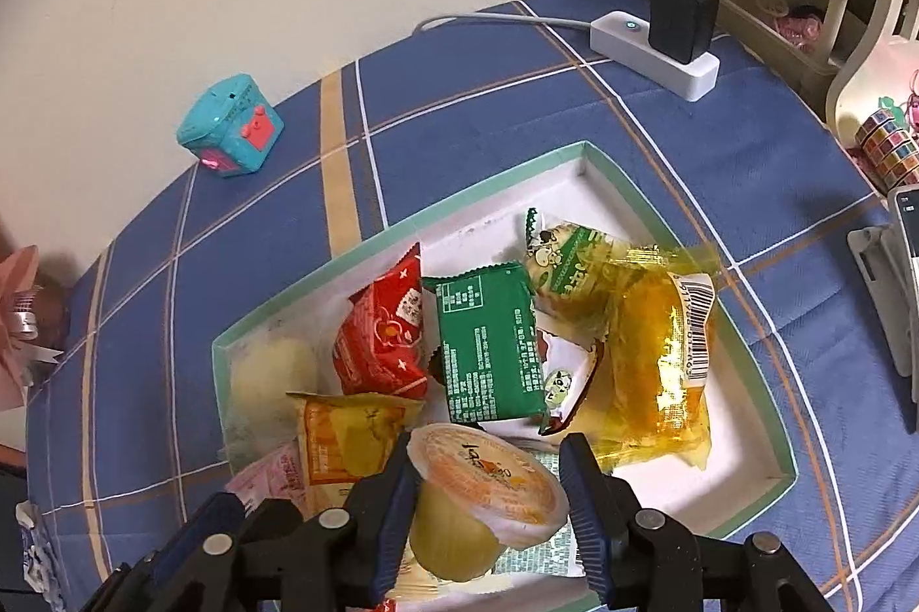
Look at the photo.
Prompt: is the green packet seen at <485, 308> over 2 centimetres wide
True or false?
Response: true

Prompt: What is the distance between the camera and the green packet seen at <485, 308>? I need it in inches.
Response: Approximately 7.0 inches.

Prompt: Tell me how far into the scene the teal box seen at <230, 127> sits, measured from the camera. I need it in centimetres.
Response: Roughly 27.9 centimetres.

